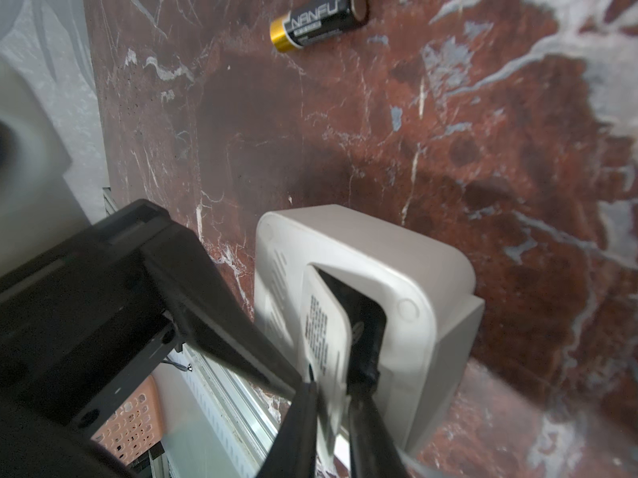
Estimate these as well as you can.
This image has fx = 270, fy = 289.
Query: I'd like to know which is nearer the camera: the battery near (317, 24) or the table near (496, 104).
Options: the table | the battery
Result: the table
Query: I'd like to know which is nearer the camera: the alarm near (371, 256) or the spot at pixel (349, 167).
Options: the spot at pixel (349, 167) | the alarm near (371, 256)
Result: the alarm near (371, 256)
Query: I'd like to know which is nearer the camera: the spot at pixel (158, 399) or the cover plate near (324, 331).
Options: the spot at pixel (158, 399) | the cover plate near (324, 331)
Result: the cover plate near (324, 331)
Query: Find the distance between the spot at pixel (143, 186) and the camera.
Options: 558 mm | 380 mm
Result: 380 mm
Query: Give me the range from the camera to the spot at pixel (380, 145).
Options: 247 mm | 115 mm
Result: 115 mm
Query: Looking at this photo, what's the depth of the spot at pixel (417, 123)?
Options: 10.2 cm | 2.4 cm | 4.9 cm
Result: 10.2 cm
